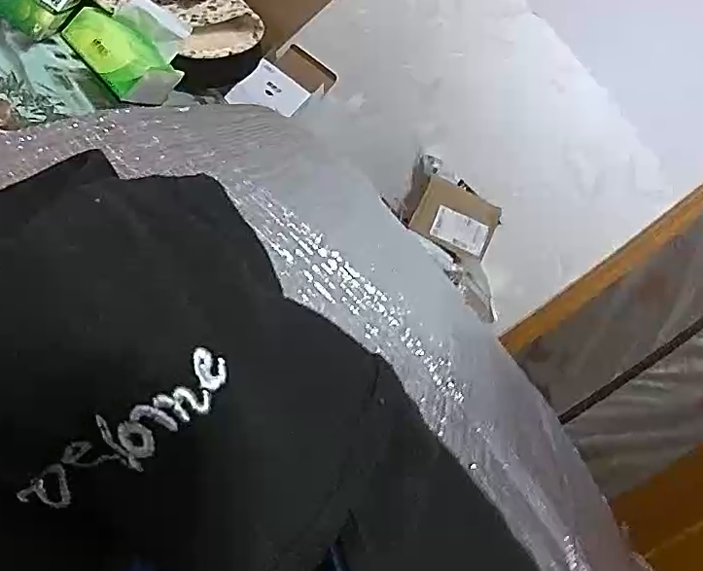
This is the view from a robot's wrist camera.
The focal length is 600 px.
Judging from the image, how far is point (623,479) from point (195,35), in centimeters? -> 192.2 centimeters
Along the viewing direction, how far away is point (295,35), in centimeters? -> The depth is 146.7 centimeters.
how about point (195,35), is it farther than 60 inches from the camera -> No.
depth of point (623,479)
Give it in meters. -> The camera is 1.889 meters from point (623,479).
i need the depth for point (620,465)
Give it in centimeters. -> That's 188.2 centimeters.
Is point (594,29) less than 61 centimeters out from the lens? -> No.
